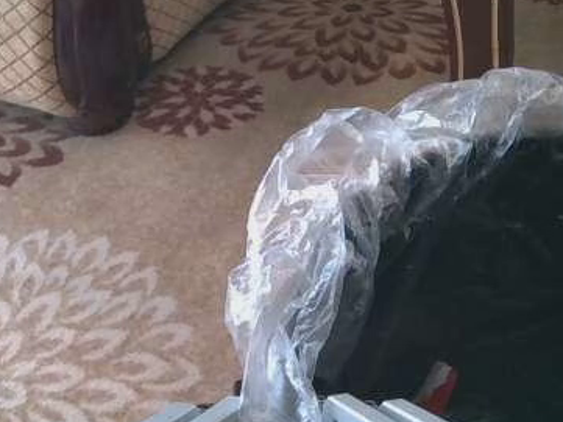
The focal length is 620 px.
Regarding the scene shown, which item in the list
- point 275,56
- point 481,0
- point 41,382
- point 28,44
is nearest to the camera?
point 41,382

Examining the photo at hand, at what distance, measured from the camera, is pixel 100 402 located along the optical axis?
588 mm

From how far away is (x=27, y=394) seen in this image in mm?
595

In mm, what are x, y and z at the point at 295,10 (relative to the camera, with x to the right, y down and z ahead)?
(26, -401, 1258)

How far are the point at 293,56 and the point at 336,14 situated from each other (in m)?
0.187

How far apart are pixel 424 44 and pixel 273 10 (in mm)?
320

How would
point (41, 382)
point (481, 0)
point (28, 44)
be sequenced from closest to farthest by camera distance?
point (41, 382)
point (481, 0)
point (28, 44)

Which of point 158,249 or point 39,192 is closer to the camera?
point 158,249

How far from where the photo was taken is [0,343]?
0.645 metres

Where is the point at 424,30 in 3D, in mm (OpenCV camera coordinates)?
(263, -333, 1173)

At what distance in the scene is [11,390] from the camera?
1.968 feet

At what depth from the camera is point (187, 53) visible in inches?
44.72

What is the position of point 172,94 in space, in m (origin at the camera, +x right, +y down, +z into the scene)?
(-0.183, -0.194, 1.030)

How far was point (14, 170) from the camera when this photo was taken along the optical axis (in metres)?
0.880

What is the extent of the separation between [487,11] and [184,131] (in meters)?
0.453

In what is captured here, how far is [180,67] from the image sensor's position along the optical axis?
1.097m

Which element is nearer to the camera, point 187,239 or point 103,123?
point 187,239

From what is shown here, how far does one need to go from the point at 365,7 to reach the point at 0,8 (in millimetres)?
720

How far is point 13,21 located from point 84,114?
6.23 inches

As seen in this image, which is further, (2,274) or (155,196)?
(155,196)

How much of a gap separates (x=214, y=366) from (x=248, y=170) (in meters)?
0.331

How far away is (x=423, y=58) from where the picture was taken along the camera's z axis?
43.01 inches

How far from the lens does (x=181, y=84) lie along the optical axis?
1051mm
